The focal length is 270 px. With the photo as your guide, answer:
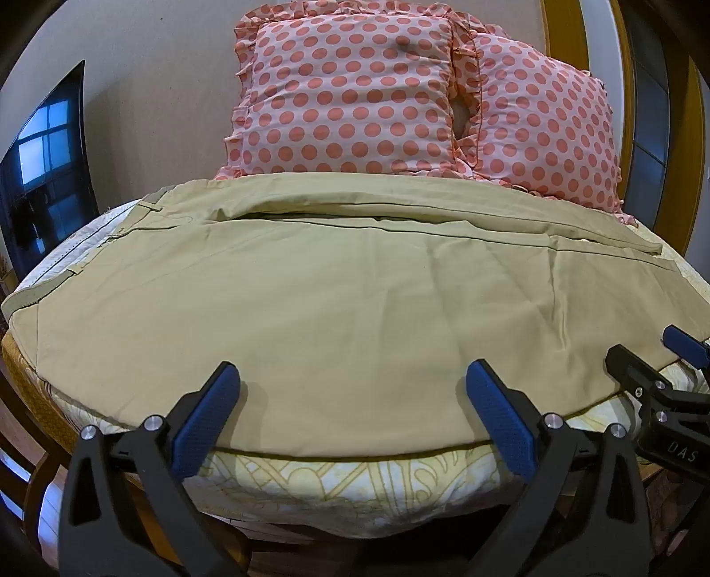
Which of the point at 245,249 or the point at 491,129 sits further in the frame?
the point at 491,129

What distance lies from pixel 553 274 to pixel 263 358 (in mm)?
230

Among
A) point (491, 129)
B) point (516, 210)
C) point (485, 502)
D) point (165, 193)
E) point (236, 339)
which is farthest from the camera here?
point (491, 129)

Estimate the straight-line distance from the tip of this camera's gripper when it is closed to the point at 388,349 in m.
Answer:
0.018

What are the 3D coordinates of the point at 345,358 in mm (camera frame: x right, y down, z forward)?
(-4, 31, 124)

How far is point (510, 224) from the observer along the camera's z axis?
26.3 centimetres

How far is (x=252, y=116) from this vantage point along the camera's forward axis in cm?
43.0

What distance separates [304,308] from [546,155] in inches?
21.17

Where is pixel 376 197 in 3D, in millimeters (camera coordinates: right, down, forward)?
(23, -95, 269)

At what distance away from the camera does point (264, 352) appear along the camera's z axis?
5.02 inches

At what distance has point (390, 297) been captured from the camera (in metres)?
0.161

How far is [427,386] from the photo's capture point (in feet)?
0.362

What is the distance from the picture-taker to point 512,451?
0.213 feet

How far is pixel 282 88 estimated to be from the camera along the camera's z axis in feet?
1.338

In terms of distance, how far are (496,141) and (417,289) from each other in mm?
461

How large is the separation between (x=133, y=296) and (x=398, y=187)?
295 millimetres

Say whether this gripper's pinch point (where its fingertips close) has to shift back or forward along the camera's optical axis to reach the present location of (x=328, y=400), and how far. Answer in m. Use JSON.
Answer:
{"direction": "back", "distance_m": 0.024}

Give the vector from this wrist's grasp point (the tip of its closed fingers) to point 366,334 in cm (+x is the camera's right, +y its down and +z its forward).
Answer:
(0.6, -1.3, 0.6)

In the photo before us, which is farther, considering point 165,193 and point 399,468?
point 165,193

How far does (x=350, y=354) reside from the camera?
12.6 centimetres

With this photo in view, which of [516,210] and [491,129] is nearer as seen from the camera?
[516,210]

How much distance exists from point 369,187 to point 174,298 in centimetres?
23.9

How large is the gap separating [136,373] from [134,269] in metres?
0.134

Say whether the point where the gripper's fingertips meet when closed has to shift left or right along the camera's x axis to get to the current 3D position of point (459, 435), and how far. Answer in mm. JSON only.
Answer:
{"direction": "right", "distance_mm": 42}

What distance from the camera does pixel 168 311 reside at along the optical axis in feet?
0.486

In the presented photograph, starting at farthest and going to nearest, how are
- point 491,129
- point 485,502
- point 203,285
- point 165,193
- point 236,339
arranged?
point 491,129
point 165,193
point 203,285
point 236,339
point 485,502

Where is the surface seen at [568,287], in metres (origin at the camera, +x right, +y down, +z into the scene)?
(0.177, -0.003, 0.175)
